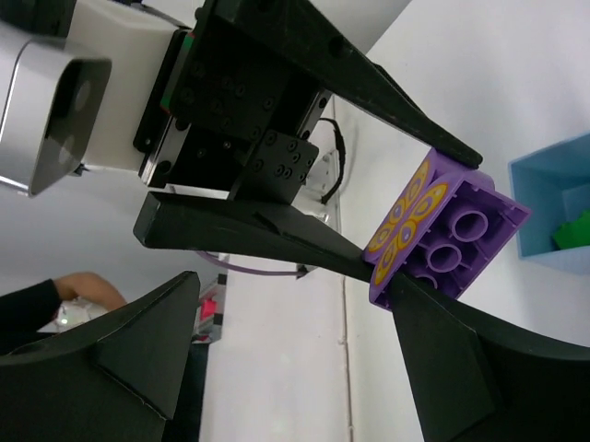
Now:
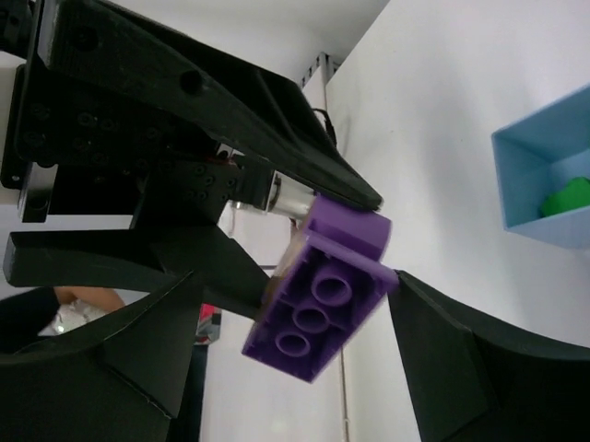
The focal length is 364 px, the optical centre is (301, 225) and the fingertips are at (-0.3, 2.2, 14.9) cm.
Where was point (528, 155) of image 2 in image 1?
[544, 183]
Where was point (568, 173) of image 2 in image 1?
[580, 203]
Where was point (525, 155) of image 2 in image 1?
[542, 183]
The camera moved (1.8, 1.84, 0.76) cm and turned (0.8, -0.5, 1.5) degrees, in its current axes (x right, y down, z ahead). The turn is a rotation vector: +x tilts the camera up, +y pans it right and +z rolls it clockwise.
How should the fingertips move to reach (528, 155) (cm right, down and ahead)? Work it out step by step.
Match in image 1: (544, 183)
Lens distortion: small
With the camera's turn undone = (544, 183) rotated by (-0.8, 0.5, -1.5) degrees = (547, 181)
Shift in y = 181 - 155 = 26 px
Pixels from centre = 181 - 225 = -44 px
Depth = (focal length * move down - pixels from centre * move ahead) / shift = (364 * 1.84 - (-44) * 0.76) / 26 = (669.76 - (-33.44)) / 26 = 703.2 / 26 = 27.0 cm
Right of the camera: about 17.1 cm
Down from the camera: about -5.3 cm
From the fingertips = (right, down, depth) - fingertips = (17.1, -5.3, 27.0) - (-0.3, 2.2, 14.9) = (17.4, -7.5, 12.1) cm
Between the fingers? no
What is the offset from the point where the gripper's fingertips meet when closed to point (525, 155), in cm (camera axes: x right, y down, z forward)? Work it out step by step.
Match in image 1: (542, 183)
Lens distortion: small
With the camera's turn undone = (542, 183) rotated by (-0.8, 0.5, -1.5) degrees = (545, 182)
Shift in y = 182 - 155 = 27 px
Pixels from centre = 182 - 225 = -43 px
Depth = (focal length * move down - pixels from centre * move ahead) / shift = (364 * 1.84 - (-43) * 0.76) / 27 = (669.76 - (-32.68)) / 27 = 702.44 / 27 = 26.0 cm
Right of the camera: about 16.2 cm
Down from the camera: about -5.1 cm
From the fingertips = (right, down, depth) - fingertips = (16.2, -5.1, 26.0) - (-0.3, 2.2, 14.9) = (16.5, -7.3, 11.1) cm
Between the fingers? no
